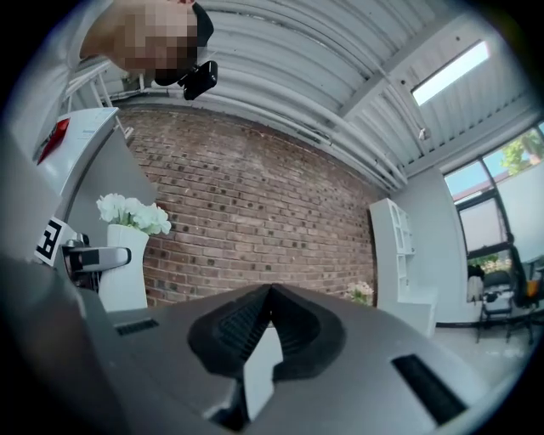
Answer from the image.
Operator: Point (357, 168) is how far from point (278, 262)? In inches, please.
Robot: around 72.6 in
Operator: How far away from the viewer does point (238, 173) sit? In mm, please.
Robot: around 925 mm
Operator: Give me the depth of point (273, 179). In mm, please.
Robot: around 1031 mm
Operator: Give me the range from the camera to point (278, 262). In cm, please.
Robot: around 85.3 cm
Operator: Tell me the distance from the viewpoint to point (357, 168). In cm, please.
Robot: around 168.6 cm
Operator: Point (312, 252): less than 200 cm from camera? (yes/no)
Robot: yes
